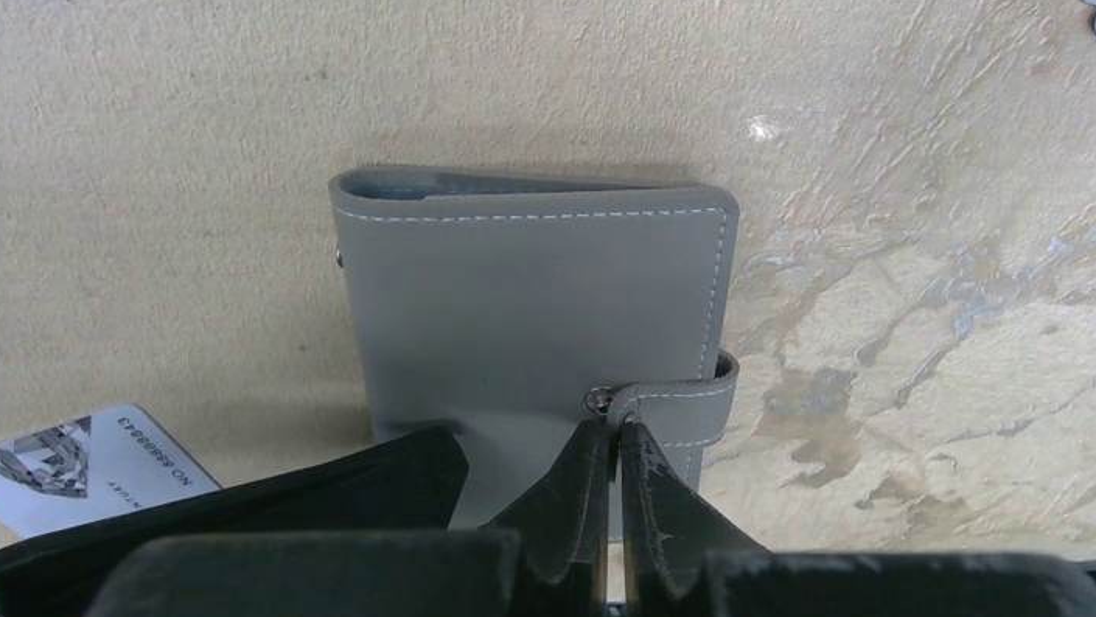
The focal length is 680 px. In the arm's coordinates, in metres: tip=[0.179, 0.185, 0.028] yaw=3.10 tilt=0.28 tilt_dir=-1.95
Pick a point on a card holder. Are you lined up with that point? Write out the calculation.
Card holder: at (538, 285)
Where the gripper would land: (613, 411)
Gap right in the picture: about -0.015 m
Gap up in the picture: about 0.033 m
Picture right, in the arm's axes = (cos(yaw), sin(yaw)) = (cos(3.10), sin(3.10)) = (-0.999, 0.042)
Picture up, in the arm's axes = (-sin(yaw), cos(yaw)) = (-0.042, -0.999)
Move = gap right * picture right + gap up * picture up = -0.015 * (-0.999, 0.042) + 0.033 * (-0.042, -0.999) = (0.014, -0.034) m
New position = tip + move = (0.179, 0.185) + (0.014, -0.034) = (0.193, 0.151) m
Distance to move = sqrt(0.014^2 + (-0.034)^2) = 0.037 m
Lined up (within 0.02 m)? 0.037 >= 0.02, so no
